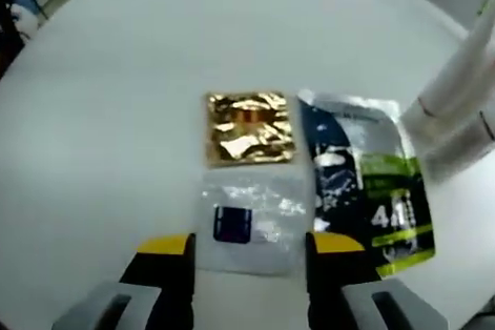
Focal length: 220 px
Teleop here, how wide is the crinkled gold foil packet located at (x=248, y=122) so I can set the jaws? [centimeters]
My estimate is 6.3 centimeters.
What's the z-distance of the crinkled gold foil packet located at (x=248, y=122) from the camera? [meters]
I'd estimate 0.168 meters.
